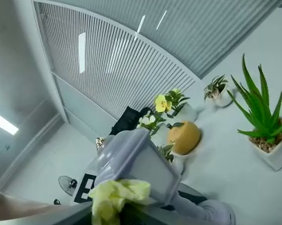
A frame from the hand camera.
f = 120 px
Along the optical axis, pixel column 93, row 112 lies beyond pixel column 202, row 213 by 70.1 inches.
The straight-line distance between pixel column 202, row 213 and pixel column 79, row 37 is 52.1 inches.
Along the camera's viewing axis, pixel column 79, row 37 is 38.0 inches out.
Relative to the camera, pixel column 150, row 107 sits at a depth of 45.9 inches.
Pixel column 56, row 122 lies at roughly 124.7 inches from the camera.
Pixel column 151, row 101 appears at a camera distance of 43.5 inches.
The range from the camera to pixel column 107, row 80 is 47.7 inches.
